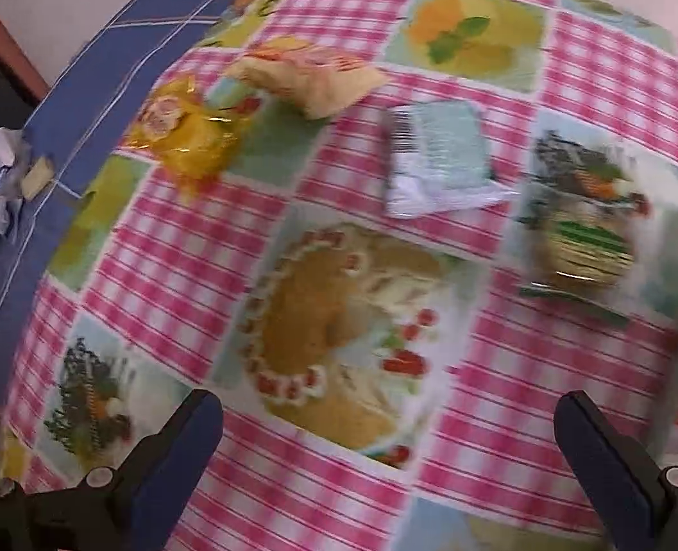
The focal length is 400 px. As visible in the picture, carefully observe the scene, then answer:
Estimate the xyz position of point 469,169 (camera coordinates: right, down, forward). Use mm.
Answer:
(66, -55, 190)

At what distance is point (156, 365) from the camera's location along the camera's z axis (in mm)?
217

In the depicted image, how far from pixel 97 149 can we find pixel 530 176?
35.7 cm

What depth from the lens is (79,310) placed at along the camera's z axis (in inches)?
9.57

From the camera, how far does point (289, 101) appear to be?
0.834 ft

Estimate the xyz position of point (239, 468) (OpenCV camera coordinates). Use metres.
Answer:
(-0.055, 0.102, 0.188)

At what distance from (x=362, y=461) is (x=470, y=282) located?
0.107 meters

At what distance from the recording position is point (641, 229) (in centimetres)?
18.3

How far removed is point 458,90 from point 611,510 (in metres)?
0.254

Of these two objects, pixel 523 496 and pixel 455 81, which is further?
pixel 455 81

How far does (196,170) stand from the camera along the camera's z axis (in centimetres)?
23.1

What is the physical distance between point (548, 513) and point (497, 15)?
1.154ft

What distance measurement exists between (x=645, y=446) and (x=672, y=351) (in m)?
0.056

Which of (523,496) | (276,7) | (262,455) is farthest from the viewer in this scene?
(276,7)

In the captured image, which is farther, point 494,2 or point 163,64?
point 163,64

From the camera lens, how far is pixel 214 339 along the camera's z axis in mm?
215

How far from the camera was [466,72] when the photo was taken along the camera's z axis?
0.797 feet

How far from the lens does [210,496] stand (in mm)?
185

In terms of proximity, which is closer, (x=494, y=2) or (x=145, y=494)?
(x=145, y=494)

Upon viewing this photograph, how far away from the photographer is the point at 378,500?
0.169 metres

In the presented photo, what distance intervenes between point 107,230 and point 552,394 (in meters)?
0.312

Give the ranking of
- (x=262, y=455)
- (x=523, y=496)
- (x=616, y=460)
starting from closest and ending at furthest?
(x=616, y=460), (x=523, y=496), (x=262, y=455)

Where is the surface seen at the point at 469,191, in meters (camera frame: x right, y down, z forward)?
(0.067, -0.044, 0.194)
